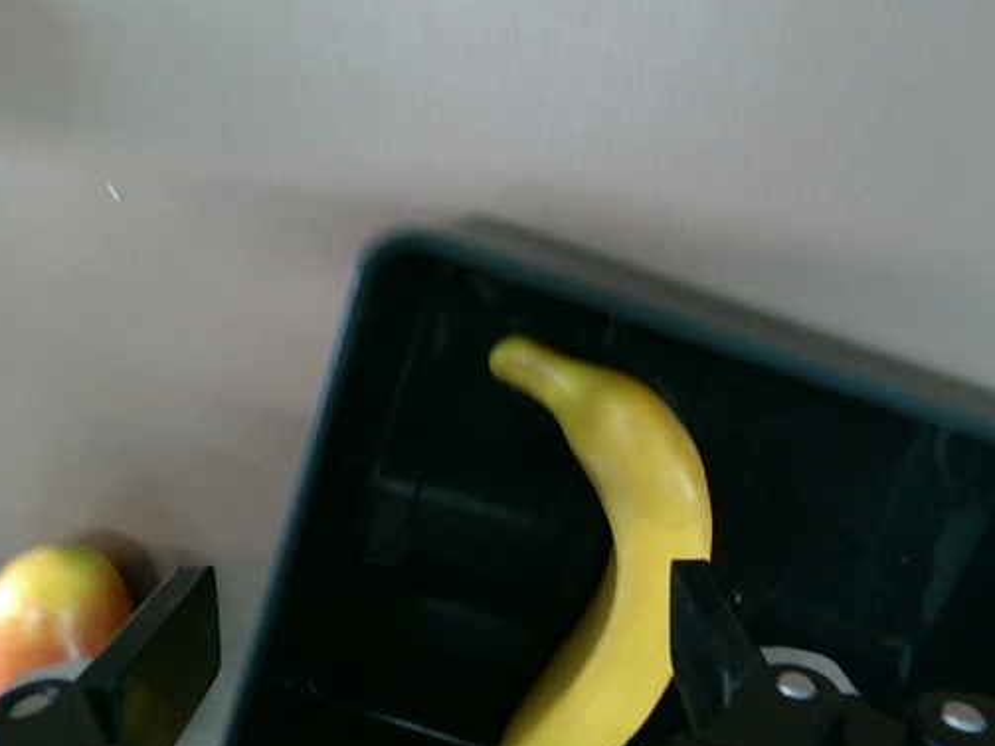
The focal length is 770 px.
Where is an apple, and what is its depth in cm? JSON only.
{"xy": [58, 602], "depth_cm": 28.1}
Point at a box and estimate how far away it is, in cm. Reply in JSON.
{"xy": [918, 527], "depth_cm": 28.9}
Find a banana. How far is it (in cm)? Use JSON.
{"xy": [598, 691], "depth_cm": 27.2}
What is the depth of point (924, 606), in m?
0.298
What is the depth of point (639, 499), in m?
0.256
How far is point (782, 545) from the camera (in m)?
0.295
